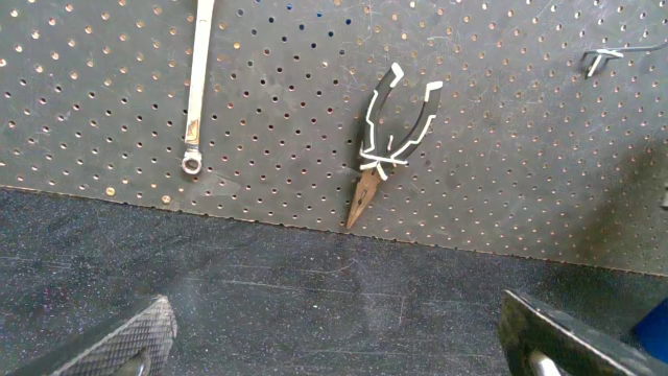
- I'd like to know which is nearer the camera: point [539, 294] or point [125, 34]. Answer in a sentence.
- Point [125, 34] is the nearer one.
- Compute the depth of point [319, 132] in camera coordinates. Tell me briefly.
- Roughly 32.9 cm.
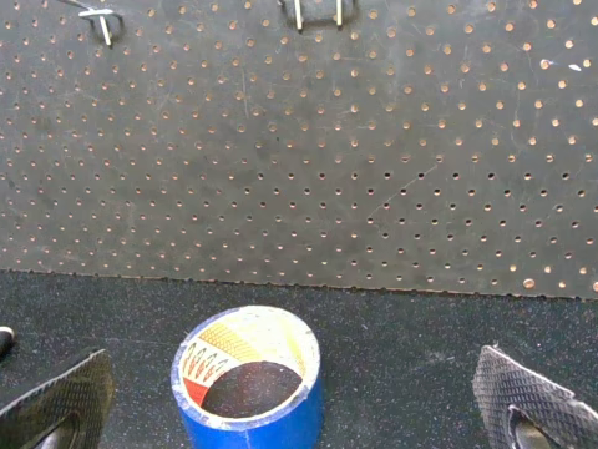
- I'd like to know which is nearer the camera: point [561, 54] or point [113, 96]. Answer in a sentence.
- Point [561, 54] is the nearer one.
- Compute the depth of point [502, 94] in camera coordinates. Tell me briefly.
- Roughly 29.4 cm.
